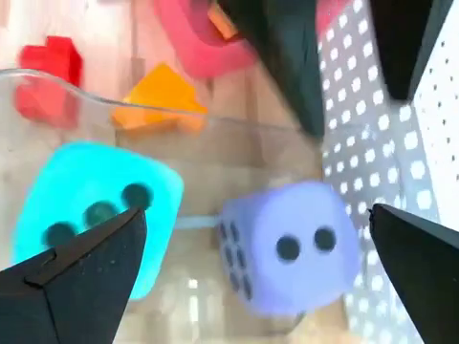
shift to point the fingers at the purple die seen at 288,233 (centimetres; positive means right and down)	[+2.3, +5.2]
required lateral move for the teal die seen at 98,180	left
